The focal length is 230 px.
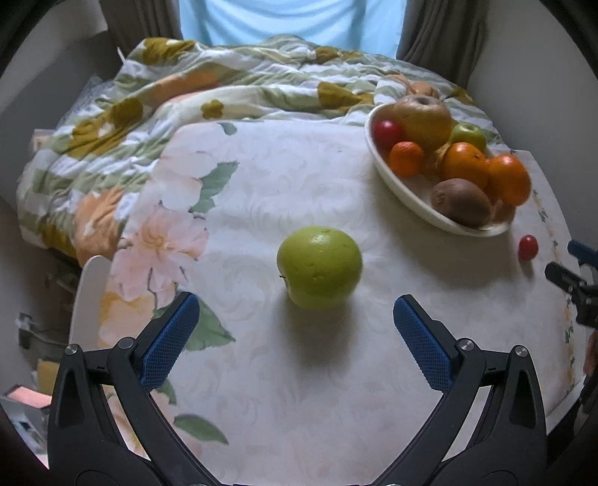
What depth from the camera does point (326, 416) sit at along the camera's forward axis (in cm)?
11.8

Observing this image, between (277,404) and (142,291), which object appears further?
(142,291)

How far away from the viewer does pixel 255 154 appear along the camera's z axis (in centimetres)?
23.2

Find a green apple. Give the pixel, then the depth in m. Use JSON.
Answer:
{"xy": [320, 265], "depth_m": 0.124}

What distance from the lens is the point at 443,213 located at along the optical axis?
0.537 ft

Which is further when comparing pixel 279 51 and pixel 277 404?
pixel 279 51

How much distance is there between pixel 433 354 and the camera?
2.59 inches

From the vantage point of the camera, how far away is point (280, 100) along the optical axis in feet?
1.878

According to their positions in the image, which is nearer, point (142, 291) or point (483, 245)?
point (142, 291)

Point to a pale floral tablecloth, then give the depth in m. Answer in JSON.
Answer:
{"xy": [262, 374], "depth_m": 0.134}

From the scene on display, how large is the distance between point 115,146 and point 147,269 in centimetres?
65.7

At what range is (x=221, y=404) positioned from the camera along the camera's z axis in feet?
0.393

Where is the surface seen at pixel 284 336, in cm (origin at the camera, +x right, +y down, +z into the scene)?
(-0.9, 7.5, 14.8)

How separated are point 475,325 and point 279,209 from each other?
207 millimetres

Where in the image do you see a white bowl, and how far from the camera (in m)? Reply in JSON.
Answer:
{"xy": [378, 156], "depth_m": 0.186}

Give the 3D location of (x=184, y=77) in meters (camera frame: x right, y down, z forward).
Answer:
(-0.375, -0.501, 0.569)

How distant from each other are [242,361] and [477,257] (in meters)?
0.230

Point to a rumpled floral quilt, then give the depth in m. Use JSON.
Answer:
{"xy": [168, 97], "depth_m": 0.584}

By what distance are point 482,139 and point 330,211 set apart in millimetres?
214

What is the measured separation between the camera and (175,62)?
60.0 cm

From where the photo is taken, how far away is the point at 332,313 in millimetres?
156
